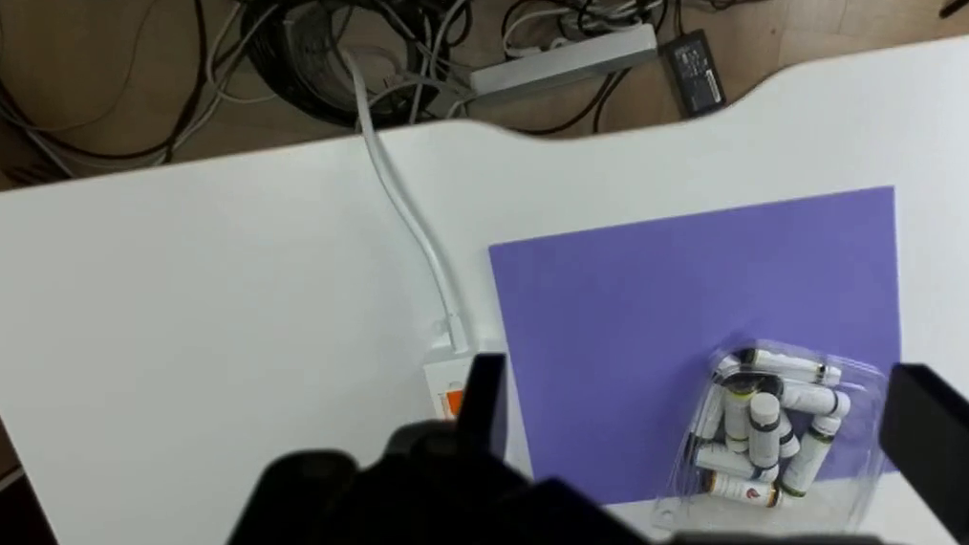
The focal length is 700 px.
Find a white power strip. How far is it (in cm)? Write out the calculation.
Position in the image: (613, 53)
Opposite edges: (473, 90), (656, 41)
Size in the image = √((656 − 473)² + (90 − 41)²) = 189 px
Physical size ≈ 31.1 cm
Depth = focal length × physical size ÷ size in the image = 700 × 31.1 ÷ 189 = 115.2 cm
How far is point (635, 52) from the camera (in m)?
1.147
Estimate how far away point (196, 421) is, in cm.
63.5
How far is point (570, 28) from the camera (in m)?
1.179
